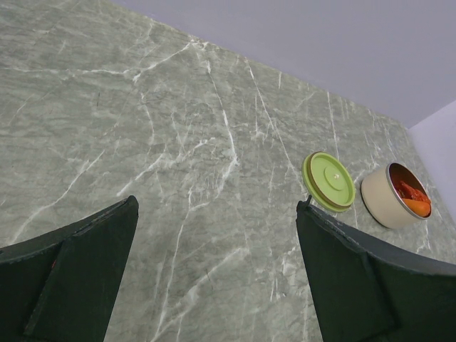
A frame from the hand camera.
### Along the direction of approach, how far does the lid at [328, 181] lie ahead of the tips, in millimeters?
215 mm

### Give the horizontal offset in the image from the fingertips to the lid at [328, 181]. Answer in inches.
right: 7.0 in

